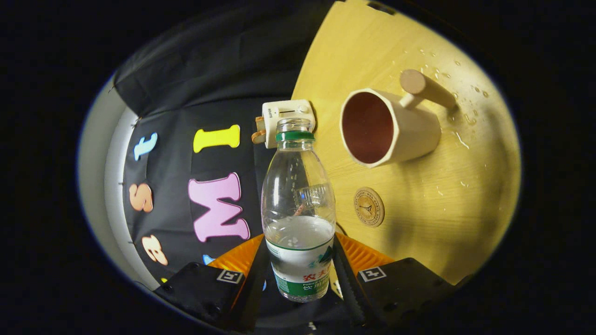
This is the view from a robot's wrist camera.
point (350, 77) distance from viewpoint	26 cm
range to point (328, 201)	11 cm
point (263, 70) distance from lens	67 cm
